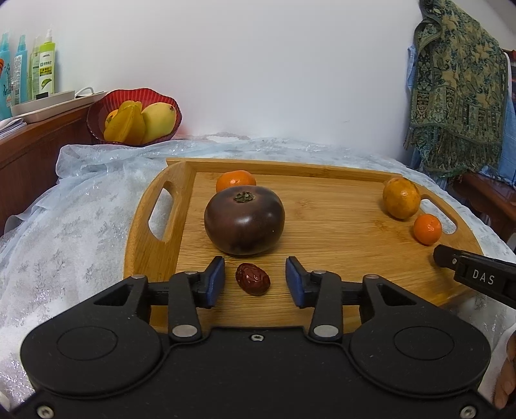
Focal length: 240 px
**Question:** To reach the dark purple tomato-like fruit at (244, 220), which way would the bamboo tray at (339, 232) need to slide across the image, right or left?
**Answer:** left

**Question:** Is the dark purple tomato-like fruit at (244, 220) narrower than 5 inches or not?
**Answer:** yes

